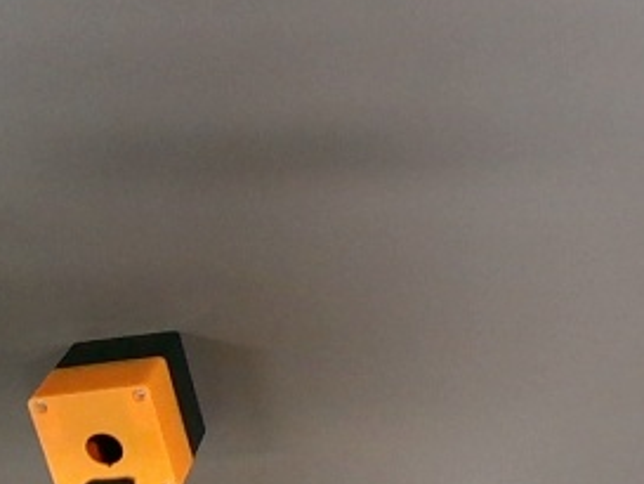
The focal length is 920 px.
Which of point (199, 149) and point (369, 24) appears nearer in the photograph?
point (369, 24)

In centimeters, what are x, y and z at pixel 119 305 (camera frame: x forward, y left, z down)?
(60.4, 12.4, 3.8)

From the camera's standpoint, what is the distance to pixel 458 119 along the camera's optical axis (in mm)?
521

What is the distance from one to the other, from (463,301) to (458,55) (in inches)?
6.11

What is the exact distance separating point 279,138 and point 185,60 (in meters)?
0.069

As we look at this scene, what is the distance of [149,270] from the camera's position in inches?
23.24

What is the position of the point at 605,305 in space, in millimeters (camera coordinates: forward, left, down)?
(555, -176, 40)

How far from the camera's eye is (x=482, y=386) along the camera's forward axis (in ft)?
1.937

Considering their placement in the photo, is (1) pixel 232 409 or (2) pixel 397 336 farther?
(1) pixel 232 409

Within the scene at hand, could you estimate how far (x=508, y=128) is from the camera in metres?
0.519

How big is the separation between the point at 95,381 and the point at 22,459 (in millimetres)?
128

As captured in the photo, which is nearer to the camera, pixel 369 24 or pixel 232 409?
pixel 369 24

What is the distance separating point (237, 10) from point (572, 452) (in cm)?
35.3

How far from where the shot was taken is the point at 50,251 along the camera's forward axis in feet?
1.950

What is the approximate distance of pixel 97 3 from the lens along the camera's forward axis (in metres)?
0.526

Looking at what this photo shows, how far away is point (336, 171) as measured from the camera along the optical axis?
545mm

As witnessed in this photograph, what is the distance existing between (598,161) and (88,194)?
30.5 centimetres

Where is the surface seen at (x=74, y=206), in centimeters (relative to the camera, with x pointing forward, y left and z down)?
(57.9, 14.7, -2.3)

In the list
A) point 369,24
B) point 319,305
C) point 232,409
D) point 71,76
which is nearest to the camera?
point 369,24

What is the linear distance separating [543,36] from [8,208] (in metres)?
0.337

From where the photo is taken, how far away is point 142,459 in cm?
57.1

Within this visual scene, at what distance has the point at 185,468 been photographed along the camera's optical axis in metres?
0.590

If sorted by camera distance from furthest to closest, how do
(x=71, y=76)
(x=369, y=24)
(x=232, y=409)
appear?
(x=232, y=409), (x=71, y=76), (x=369, y=24)
